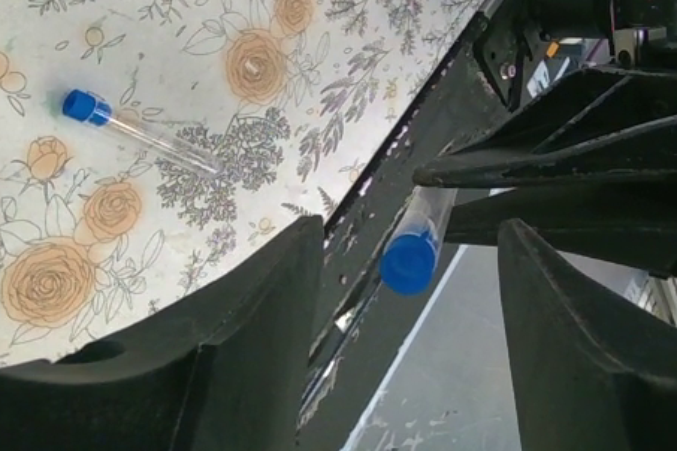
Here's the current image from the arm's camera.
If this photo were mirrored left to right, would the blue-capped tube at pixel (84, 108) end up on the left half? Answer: No.
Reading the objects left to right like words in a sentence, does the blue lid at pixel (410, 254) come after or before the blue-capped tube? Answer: After.
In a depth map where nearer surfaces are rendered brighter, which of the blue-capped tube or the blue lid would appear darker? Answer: The blue-capped tube.
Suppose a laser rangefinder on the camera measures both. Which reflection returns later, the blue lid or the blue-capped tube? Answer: The blue-capped tube.
